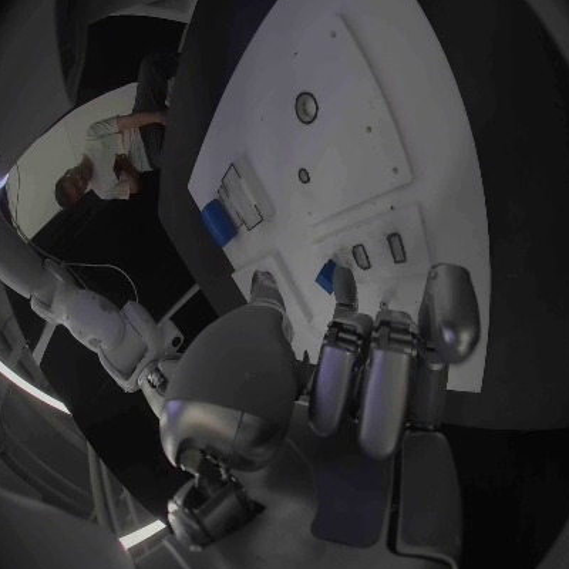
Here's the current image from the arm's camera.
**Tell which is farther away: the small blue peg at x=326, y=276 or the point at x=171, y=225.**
The point at x=171, y=225 is the more distant one.

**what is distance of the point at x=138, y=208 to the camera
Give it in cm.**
The camera is 112.9 centimetres from the point at x=138, y=208.

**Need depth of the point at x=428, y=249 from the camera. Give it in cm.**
I'd estimate 13.2 centimetres.

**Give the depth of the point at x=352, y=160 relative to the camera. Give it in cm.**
Maybe 13.2 centimetres.

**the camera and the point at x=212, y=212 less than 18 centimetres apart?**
No

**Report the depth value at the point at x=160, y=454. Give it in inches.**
Depth: 32.0 inches.

